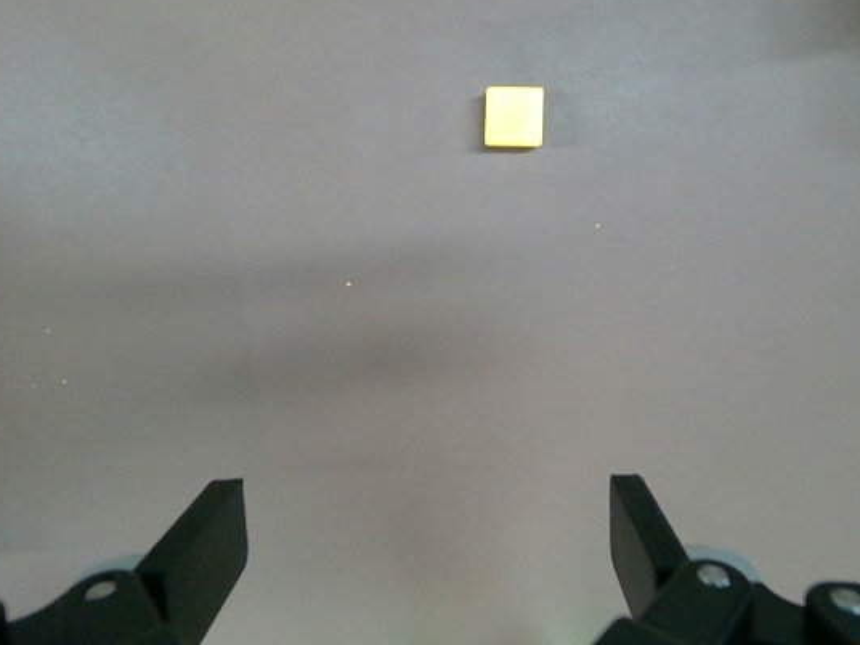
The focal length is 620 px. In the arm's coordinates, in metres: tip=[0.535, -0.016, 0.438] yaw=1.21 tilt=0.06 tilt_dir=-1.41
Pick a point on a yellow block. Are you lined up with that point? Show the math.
Yellow block: at (515, 117)
Where the gripper would land: (476, 258)
Error right in the image ≈ 0.035 m
Error up in the image ≈ 0.128 m
Image right, in the arm's axes = (cos(yaw), sin(yaw)) = (cos(1.21), sin(1.21)) = (0.353, 0.936)
Image up, in the arm's axes = (-sin(yaw), cos(yaw)) = (-0.936, 0.353)
Move = error right × image right + error up × image up = 0.035 × (0.353, 0.936) + 0.128 × (-0.936, 0.353) = (-0.107, 0.078) m
Target = tip + move = (0.535, -0.016) + (-0.107, 0.078) = (0.428, 0.062) m
Distance to move = √((-0.107)² + 0.078²) = 0.132 m
Lined up (within 0.02 m)? 0.132 ≥ 0.02, so no
